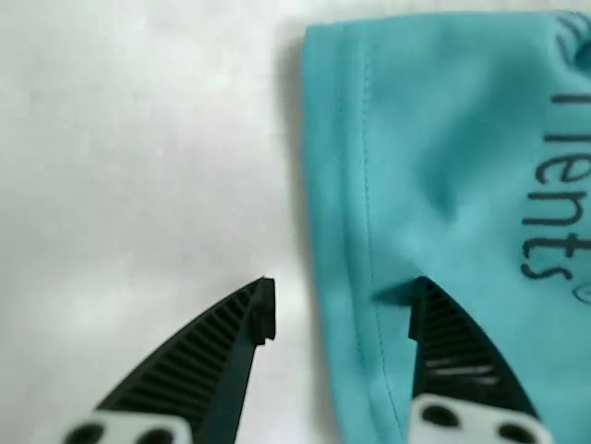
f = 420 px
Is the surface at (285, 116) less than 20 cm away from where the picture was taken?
yes
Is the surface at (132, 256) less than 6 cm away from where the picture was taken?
no
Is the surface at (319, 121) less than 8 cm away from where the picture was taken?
no
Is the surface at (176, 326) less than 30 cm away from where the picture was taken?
yes
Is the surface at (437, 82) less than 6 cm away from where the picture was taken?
no
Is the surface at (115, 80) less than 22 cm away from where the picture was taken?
yes
